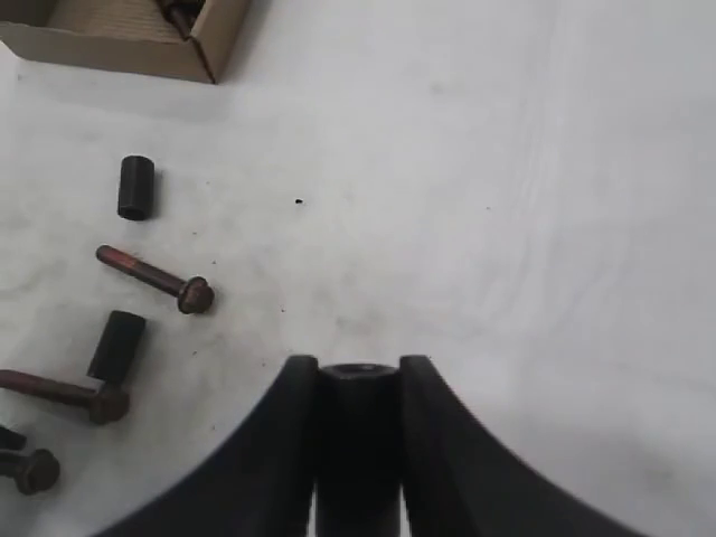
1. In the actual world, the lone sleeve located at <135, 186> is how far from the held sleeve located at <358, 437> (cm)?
approximately 25.4 centimetres
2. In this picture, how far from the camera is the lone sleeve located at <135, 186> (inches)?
approximately 12.3 inches
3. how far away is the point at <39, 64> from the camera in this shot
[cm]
approximately 38.0 centimetres
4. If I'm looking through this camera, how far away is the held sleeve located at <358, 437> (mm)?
approximately 102 millimetres
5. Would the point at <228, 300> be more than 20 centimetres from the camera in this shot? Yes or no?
yes
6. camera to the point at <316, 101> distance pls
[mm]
approximately 339 millimetres
